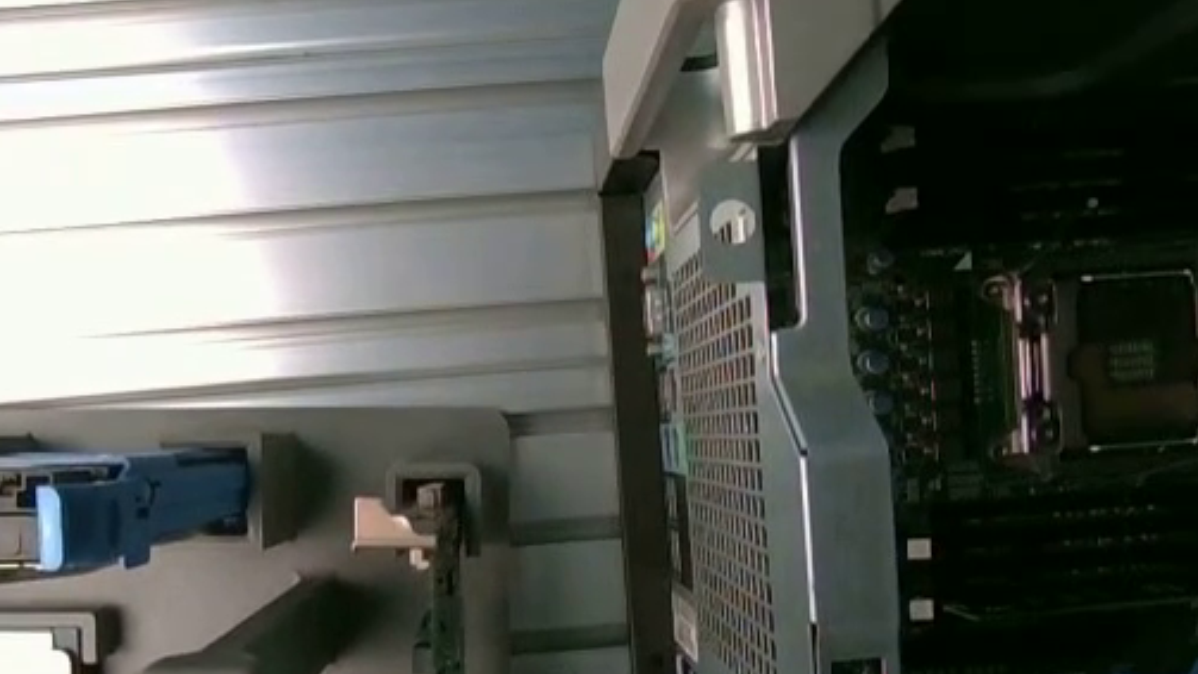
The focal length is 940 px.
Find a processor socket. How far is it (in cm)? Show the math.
Location: (1132, 356)
Opposite edges: (1116, 267), (1131, 448)
Size in the image = sqrt((1131 - 1116)^2 + (448 - 267)^2) = 182 px
Physical size ≈ 6.2 cm
Depth = focal length * physical size / size in the image = 940 * 6.2 / 182 = 32.0 cm
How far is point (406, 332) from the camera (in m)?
0.34
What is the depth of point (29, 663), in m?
0.32
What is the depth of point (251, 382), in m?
0.34
